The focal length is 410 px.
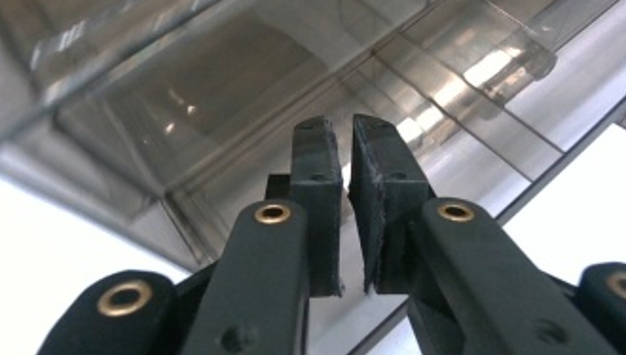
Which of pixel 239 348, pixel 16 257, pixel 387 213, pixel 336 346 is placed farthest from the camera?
pixel 16 257

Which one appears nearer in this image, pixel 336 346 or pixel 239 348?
pixel 239 348

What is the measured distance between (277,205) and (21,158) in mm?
162

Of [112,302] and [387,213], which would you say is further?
[387,213]

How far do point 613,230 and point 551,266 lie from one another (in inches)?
0.97

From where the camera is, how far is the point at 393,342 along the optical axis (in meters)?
0.129

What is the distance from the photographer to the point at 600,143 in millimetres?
146

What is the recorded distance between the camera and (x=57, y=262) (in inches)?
6.27

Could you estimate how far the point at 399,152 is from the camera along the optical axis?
0.309 feet

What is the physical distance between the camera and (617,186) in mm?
138

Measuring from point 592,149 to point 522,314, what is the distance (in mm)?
122

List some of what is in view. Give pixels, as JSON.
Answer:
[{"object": "box", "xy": [202, 65]}]

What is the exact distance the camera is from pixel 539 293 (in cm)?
5.7

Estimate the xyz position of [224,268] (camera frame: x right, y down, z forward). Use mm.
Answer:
(-14, 14, 64)

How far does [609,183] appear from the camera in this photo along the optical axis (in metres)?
0.139

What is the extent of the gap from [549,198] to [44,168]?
20.3 cm

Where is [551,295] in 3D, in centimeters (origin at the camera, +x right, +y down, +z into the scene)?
(3.3, 1.7, 5.7)

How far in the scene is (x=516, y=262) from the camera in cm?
6.3
